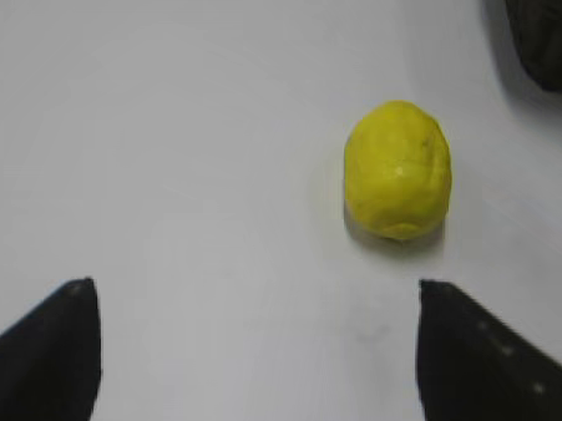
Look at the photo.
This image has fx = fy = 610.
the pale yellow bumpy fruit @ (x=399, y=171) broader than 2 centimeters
yes
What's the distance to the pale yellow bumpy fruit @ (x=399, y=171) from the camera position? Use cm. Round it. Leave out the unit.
31
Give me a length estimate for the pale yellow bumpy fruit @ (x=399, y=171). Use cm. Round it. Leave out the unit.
8
